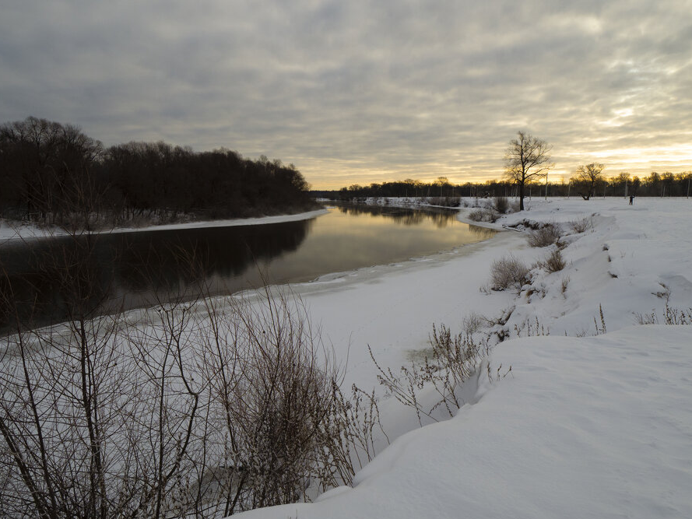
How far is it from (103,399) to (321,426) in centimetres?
267

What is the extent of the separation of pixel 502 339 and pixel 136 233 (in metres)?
42.5

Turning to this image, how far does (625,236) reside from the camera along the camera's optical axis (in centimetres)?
1366

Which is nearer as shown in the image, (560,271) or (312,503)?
(312,503)

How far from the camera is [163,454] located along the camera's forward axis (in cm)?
364

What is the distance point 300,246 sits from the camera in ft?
104

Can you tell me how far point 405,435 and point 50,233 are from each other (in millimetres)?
3942

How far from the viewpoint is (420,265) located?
2113cm

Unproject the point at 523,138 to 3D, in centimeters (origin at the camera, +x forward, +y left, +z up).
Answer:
(4466, -2361, 1606)

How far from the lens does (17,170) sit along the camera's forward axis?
3012 centimetres

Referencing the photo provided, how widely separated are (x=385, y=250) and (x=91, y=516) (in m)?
25.7

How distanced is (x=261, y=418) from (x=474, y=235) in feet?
118

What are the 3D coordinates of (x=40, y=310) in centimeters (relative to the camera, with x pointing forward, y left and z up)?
(402, 356, -59)

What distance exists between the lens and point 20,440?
3.32m

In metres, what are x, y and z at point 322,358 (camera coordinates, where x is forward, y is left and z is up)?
(8.81, 0.60, -2.55)

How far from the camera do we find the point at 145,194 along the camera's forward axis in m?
51.8

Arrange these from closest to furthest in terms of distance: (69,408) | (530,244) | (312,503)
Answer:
(312,503), (69,408), (530,244)

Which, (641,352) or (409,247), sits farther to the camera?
(409,247)

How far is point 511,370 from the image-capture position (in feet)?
14.1

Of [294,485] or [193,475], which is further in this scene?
[193,475]

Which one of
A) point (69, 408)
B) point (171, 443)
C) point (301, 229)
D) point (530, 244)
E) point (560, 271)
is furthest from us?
point (301, 229)

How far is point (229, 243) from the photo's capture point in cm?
3367

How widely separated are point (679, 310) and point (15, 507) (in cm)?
1070
